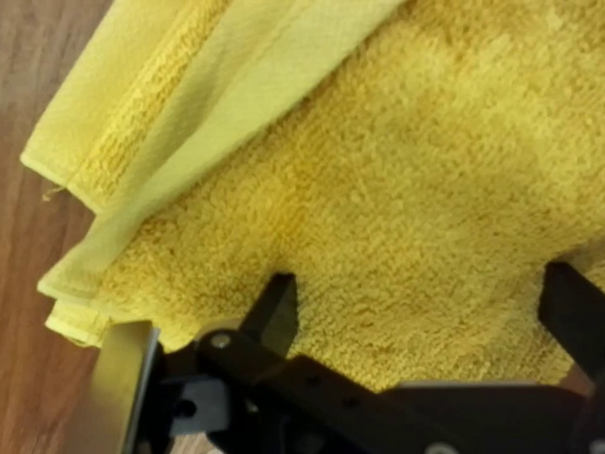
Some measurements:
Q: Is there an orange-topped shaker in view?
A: No
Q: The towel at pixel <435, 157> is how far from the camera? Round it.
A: I'd say 14 centimeters.
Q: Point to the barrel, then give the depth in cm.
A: I don't see any barrel in this image.
